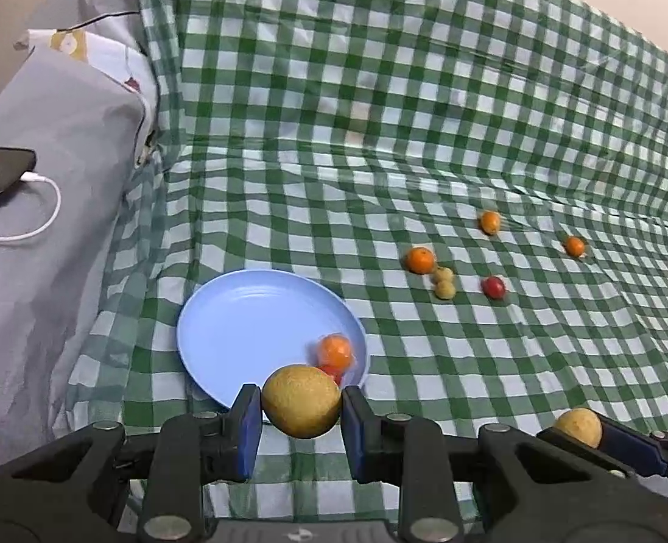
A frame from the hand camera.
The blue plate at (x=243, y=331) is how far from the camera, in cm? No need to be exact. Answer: 47 cm
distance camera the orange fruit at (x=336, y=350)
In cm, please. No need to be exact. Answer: 45 cm
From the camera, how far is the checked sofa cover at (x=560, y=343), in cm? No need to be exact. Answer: 59 cm
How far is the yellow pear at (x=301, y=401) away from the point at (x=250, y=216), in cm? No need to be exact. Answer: 50 cm
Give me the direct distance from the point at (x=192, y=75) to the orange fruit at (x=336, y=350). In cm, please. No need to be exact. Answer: 52 cm
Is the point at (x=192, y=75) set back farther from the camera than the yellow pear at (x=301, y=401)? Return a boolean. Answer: true
